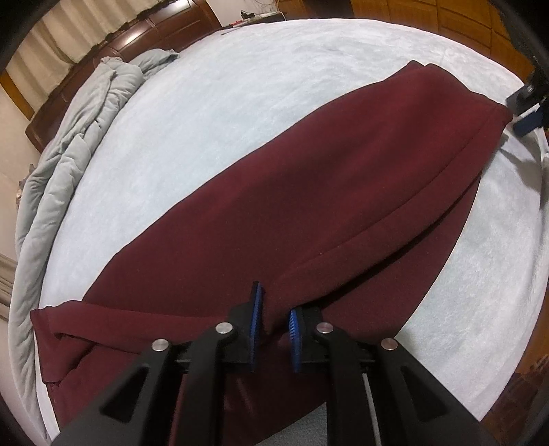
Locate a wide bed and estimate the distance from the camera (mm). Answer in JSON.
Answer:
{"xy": [240, 113], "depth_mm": 244}

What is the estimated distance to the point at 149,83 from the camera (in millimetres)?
709

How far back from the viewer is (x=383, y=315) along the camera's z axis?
0.107 m

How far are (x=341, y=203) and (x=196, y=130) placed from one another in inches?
9.41

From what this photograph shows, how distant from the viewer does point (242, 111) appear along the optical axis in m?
0.244

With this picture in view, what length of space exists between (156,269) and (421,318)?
19.8cm

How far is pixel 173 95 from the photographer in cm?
43.2

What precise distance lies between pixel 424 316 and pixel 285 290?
0.278 feet

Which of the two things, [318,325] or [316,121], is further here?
[316,121]

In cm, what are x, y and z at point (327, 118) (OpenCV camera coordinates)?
(5.1, -10.7, 17.5)

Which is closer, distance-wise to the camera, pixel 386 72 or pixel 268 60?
pixel 386 72

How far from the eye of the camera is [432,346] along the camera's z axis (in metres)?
0.080

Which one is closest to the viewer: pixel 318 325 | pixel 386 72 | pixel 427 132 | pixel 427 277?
pixel 318 325

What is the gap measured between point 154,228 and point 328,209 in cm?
15.9

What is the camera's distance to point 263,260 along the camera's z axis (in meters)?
0.139

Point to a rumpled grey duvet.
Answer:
(69,144)

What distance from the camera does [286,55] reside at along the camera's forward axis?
314 mm

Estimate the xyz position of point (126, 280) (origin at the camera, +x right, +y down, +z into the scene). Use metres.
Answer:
(-0.143, 0.047, 0.166)

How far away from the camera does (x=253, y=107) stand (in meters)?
0.241
